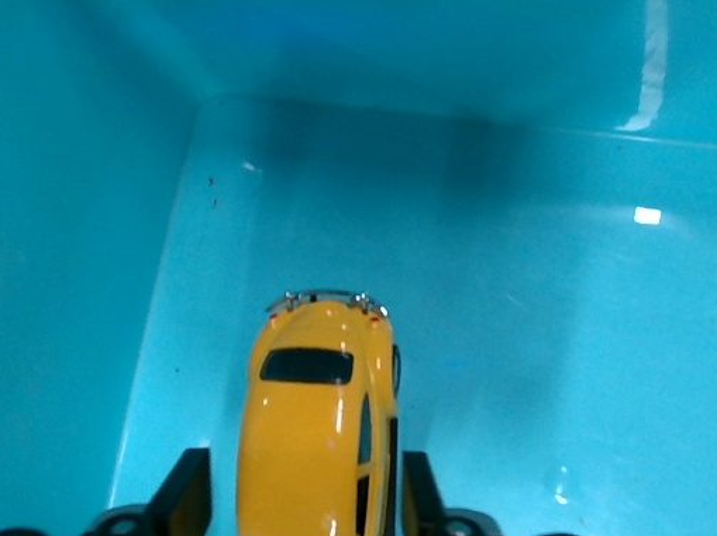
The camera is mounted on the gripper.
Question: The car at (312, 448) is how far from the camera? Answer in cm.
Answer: 13.8 cm

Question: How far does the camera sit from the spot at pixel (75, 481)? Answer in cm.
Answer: 18.1 cm

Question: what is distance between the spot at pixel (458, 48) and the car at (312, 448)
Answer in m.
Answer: 0.113 m

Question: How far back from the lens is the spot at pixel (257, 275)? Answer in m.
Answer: 0.196 m

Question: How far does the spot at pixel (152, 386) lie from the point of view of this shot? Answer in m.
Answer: 0.199 m

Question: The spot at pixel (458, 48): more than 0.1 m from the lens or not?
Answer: Yes

